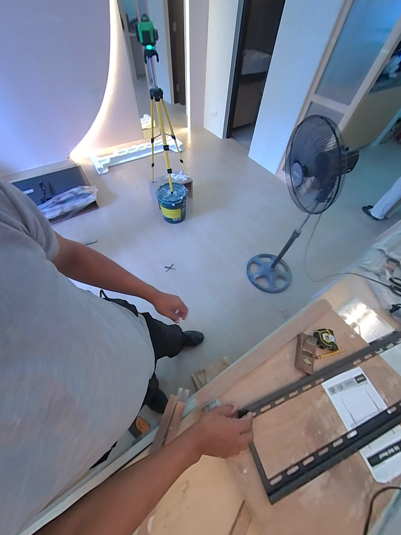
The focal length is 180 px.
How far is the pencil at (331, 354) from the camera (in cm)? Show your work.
Opposite edges: (315, 358), (344, 350)
Actual span across the line of sight ≈ 9.1 cm
Span in pixels = √((344 − 315)² + (358 − 350)²) = 30 px
Depth = focal length × actual span ÷ span in pixels = 180 × 9.1 ÷ 30 = 54.6 cm
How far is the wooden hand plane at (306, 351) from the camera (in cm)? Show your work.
Opposite edges: (309, 334), (304, 374)
Actual span across the line of sight ≈ 11.7 cm
Span in pixels = √((309 − 304)² + (374 − 334)²) = 40 px
Depth = focal length × actual span ÷ span in pixels = 180 × 11.7 ÷ 40 = 52.6 cm
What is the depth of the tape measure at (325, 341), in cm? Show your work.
Opposite edges: (313, 336), (334, 336)
Actual span across the line of sight ≈ 6.8 cm
Span in pixels = 334 − 313 = 21 px
Depth = focal length × actual span ÷ span in pixels = 180 × 6.8 ÷ 21 = 58.3 cm
